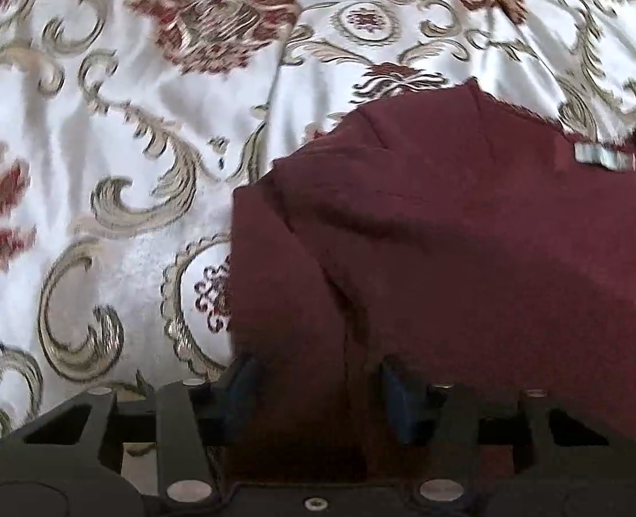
Let me know the depth of point (83, 31).
a: 265 mm
b: 154 mm
c: 778 mm
d: 454 mm
-> a
Less than 700 mm between the lens and point (418, 22)?
a: Yes
b: No
-> a
distance camera point (330, 282)
a: 175 mm
b: 106 mm
-> a
how far is point (418, 22) from point (83, 31) in real life
a: 594 mm
b: 295 mm
-> b
Point (187, 2) further away than point (299, 279)?
a: Yes
b: No
-> a
From the camera's viewpoint, is point (414, 254) closer in than point (551, 90)?
a: Yes
b: No
-> a
how far away is point (414, 254) from point (187, 2)
a: 322 mm
b: 182 mm
-> a
